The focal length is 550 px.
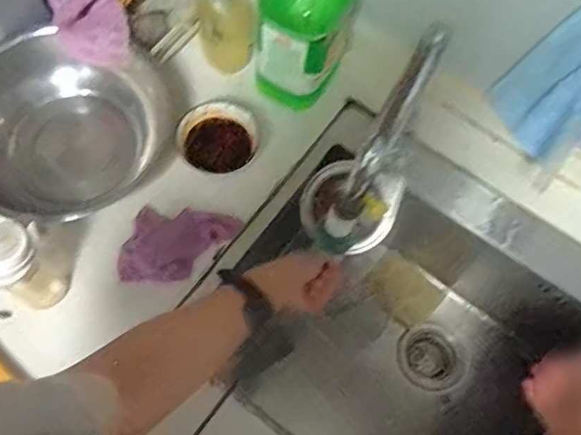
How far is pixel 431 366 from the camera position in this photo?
0.952 meters

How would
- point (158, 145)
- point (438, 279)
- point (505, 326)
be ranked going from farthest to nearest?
1. point (438, 279)
2. point (505, 326)
3. point (158, 145)

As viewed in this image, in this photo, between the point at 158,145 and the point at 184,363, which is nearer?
the point at 184,363

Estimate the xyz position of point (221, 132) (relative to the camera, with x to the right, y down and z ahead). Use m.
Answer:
(-0.100, -0.122, 0.784)

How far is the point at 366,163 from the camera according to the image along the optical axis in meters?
0.473

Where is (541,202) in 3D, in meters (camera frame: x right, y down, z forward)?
(0.372, -0.023, 0.836)

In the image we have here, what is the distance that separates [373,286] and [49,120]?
584 millimetres

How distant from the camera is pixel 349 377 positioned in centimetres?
93.5

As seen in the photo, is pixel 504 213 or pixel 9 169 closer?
pixel 9 169

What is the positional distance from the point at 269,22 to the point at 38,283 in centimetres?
44.8

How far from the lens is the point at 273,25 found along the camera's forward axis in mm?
693

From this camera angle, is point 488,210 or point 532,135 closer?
point 532,135

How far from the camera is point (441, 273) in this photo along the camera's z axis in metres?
0.940

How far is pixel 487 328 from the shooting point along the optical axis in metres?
0.940

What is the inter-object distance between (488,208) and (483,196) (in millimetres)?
21

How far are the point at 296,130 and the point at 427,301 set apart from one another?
369 mm

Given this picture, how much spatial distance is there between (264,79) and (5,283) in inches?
17.03

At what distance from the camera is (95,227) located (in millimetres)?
717

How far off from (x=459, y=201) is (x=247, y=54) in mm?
400

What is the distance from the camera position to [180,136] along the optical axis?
0.747 metres

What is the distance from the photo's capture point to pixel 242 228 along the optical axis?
752 mm

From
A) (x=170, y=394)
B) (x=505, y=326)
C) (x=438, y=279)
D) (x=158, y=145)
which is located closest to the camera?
(x=170, y=394)

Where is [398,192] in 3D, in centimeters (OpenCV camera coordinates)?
(15.7, -3.6, 81.1)
